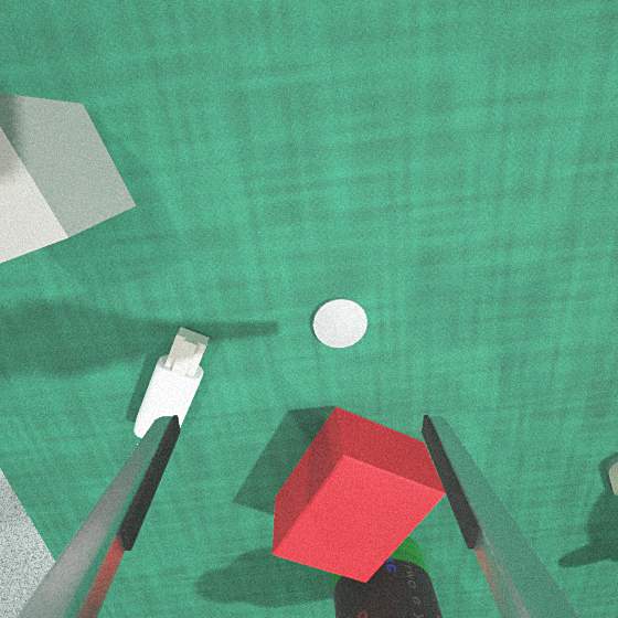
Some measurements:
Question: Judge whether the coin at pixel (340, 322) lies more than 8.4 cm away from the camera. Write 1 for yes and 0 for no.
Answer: 1

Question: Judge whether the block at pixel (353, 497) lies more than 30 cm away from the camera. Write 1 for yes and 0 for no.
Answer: 0

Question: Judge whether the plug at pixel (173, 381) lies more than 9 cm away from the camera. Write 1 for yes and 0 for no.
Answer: 1

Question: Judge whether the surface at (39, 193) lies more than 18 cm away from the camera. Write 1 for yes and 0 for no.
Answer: 0

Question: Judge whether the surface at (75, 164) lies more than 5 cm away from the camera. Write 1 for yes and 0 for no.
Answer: 1

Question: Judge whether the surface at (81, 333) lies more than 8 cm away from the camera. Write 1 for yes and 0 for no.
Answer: 1

